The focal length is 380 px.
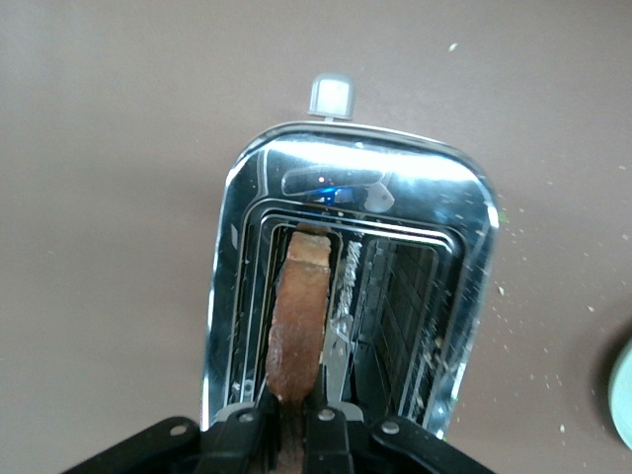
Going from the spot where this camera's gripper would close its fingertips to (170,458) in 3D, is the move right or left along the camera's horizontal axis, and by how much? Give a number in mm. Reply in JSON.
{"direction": "left", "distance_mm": 30}

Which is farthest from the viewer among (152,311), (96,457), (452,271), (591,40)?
(152,311)

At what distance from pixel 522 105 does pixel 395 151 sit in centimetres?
24.0

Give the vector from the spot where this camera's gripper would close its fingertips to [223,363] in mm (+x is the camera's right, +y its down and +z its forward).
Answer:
(-44, 8, 53)

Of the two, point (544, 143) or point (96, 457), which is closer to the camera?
point (96, 457)

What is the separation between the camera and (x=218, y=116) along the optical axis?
0.36 metres

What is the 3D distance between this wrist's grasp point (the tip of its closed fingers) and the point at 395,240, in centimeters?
8.9

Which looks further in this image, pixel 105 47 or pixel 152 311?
pixel 152 311

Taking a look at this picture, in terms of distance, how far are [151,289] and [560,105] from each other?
44.5cm

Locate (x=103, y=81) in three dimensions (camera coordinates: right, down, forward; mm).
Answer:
(-205, -152, 359)

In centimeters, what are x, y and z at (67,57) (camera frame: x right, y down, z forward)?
(-23.6, -17.2, 35.5)

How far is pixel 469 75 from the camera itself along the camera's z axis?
13.78 inches

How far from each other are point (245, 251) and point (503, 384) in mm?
361

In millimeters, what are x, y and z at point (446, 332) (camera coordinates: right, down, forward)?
(71, 51, 212)

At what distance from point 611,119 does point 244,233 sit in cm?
36.6

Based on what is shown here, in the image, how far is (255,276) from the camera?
0.680ft

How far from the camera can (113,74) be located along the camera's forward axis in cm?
35.8

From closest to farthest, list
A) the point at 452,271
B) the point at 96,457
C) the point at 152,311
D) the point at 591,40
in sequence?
the point at 96,457 → the point at 452,271 → the point at 591,40 → the point at 152,311

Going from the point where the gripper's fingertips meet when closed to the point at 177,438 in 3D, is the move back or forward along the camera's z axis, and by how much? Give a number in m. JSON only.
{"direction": "back", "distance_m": 0.059}

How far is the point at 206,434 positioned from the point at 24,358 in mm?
442

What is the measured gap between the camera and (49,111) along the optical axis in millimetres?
367

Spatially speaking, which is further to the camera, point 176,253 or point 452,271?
point 176,253

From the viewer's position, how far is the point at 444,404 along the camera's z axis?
22.2 cm

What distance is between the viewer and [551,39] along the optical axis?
341mm

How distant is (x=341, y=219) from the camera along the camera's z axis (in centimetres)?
19.8

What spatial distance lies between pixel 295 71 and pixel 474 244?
243 mm

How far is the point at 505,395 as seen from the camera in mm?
424
